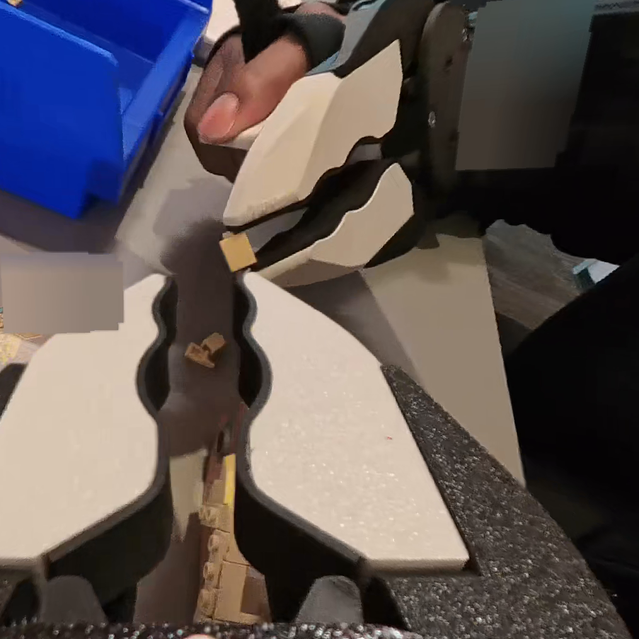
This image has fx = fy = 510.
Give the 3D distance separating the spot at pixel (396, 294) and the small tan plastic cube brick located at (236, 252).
About 0.229 metres
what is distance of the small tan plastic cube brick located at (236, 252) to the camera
About 0.148 metres
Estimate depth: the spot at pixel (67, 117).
About 0.201 metres
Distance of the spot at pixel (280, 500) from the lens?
About 0.070 metres
